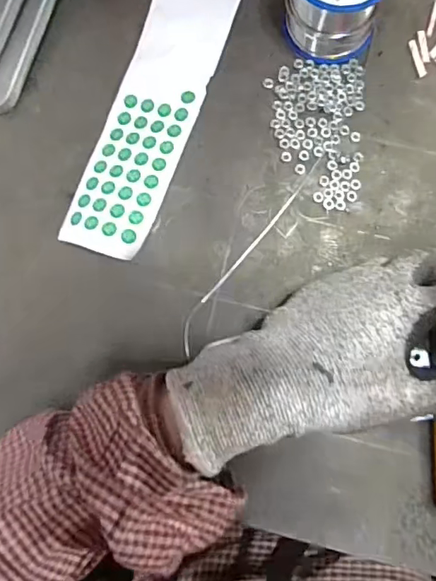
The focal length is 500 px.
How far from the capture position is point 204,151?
1.112ft

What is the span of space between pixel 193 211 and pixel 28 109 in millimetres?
138

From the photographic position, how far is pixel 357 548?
31.4cm

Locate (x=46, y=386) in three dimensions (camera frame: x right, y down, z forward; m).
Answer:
(-0.110, 0.061, 0.343)

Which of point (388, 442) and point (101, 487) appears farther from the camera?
point (388, 442)

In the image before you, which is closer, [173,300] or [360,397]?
[360,397]

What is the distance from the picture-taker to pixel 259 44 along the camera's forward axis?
1.127 feet

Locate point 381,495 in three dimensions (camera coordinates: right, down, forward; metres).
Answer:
(0.103, 0.128, 0.320)

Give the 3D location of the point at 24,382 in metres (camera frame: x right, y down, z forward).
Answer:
(-0.124, 0.058, 0.342)

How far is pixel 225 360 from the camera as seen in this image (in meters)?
0.246

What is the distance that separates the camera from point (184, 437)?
0.225 metres

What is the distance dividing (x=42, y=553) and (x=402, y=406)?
0.583 ft

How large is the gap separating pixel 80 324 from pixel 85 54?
0.189 meters

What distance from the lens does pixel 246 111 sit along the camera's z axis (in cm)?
34.0

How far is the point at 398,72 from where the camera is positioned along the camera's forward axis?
1.103 ft

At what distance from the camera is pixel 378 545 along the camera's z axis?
12.31 inches

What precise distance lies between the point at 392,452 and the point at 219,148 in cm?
23.0

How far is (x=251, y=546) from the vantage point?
19.01 inches

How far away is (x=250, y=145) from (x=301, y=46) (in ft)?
0.271

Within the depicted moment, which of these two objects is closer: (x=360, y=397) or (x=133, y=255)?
(x=360, y=397)

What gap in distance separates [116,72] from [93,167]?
72 millimetres
